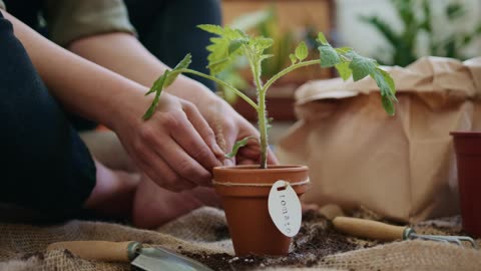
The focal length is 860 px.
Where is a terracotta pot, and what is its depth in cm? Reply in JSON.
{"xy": [255, 206], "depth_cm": 97.4}
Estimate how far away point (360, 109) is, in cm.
136.9
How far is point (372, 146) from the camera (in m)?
1.334
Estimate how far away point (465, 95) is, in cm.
127.5
